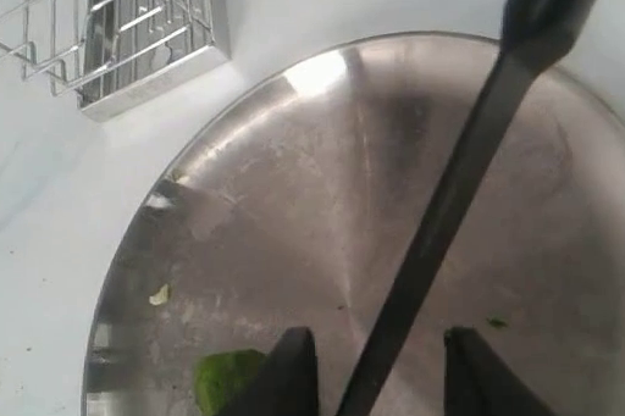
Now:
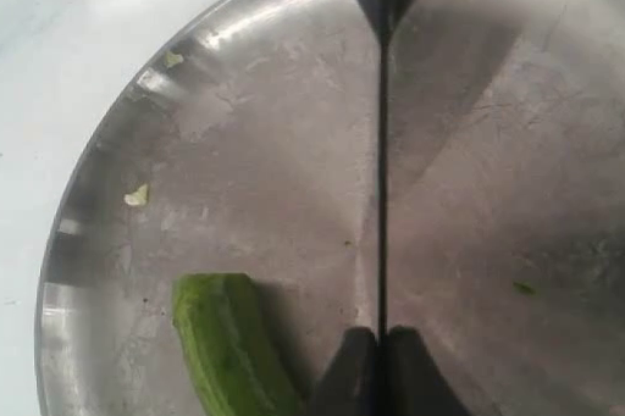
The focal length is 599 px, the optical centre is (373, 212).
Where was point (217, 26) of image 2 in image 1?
[212, 140]
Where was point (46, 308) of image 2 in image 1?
[90, 407]
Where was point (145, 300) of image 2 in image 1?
[174, 387]
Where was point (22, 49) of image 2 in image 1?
[55, 186]
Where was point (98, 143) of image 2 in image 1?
[122, 257]
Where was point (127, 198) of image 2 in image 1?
[151, 299]
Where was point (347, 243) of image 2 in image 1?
[340, 307]
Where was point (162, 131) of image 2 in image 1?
[176, 236]
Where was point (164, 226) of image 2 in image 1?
[184, 318]
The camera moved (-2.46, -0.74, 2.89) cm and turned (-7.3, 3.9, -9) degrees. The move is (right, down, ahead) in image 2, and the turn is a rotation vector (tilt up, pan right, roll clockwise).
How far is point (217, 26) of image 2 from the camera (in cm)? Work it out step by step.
In image 1: (212, 140)
Lens distortion: small
Corrected for the turn = (212, 140) rotated by (7.3, -3.9, 9) degrees = (183, 30)
Parallax in x = 183 − 217 = -34 px
Pixels from centre = 183 − 373 = -190 px
Depth = (focal length × move right − pixels from centre × move ahead) ÷ parallax = (599 × (-2.46) − (-190) × 2.89) ÷ (-34) = (-1473.54 − (-549.1)) ÷ (-34) = -924.44 ÷ (-34) = 27.2 cm
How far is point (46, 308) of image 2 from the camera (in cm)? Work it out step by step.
In image 1: (90, 407)
Lens distortion: small
Corrected for the turn = (90, 407) rotated by (7.3, -3.9, 9) degrees = (26, 282)
Parallax in y = 282 − 308 = -26 px
Pixels from centre = 282 − 212 = 70 px
Depth = (focal length × move down − pixels from centre × move ahead) ÷ parallax = (599 × (-0.74) − 70 × 2.89) ÷ (-26) = (-443.26 − 202.3) ÷ (-26) = -645.56 ÷ (-26) = 24.8 cm
